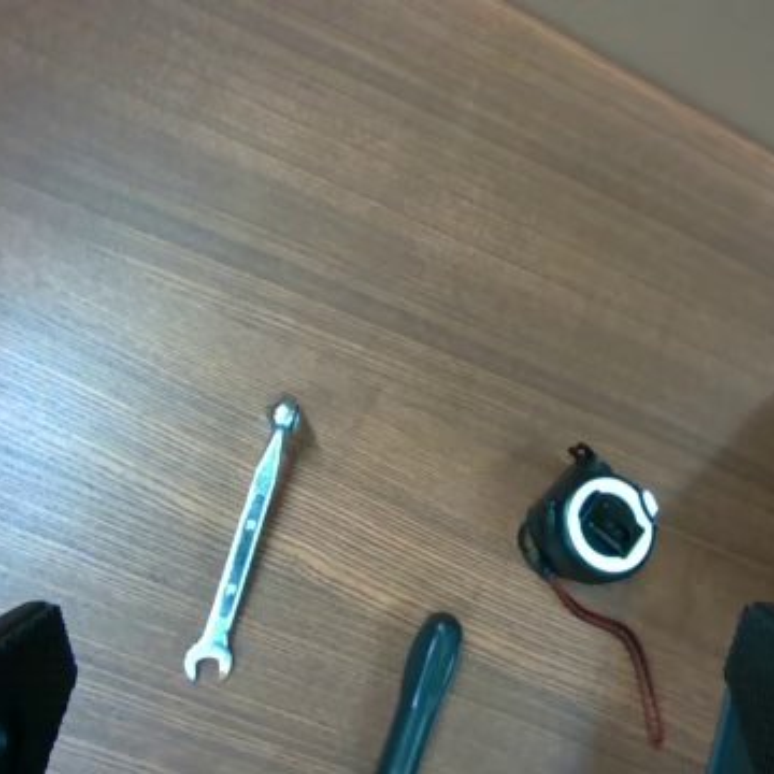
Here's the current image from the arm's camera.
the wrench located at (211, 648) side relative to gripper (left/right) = left
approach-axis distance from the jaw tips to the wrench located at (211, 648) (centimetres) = 15.2
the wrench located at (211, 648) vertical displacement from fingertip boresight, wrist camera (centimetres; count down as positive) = 16.3
